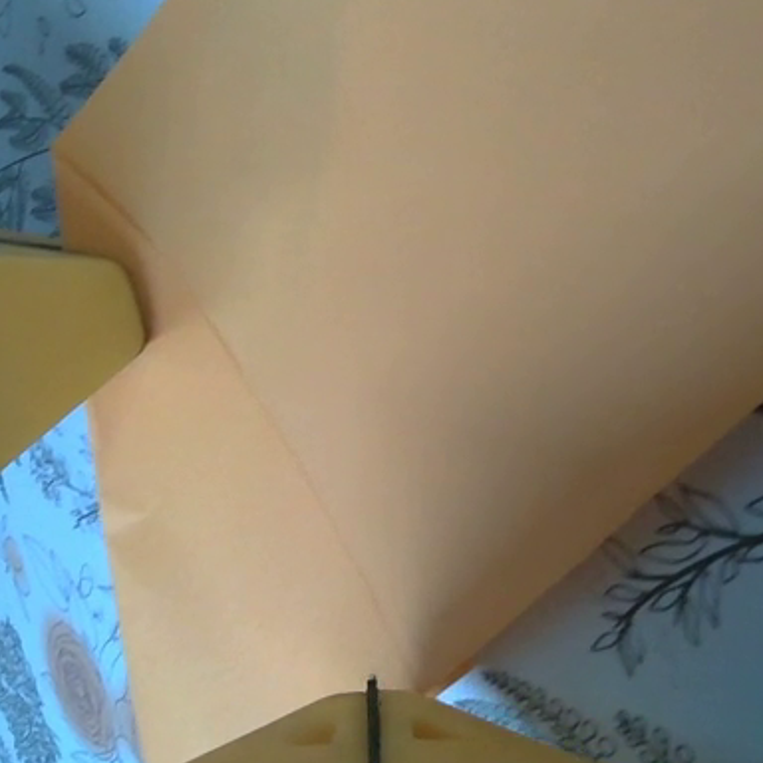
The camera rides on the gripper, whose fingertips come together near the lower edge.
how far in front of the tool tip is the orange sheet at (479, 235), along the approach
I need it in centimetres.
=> ~1.1 cm
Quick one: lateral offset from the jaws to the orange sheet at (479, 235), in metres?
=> 0.011 m right
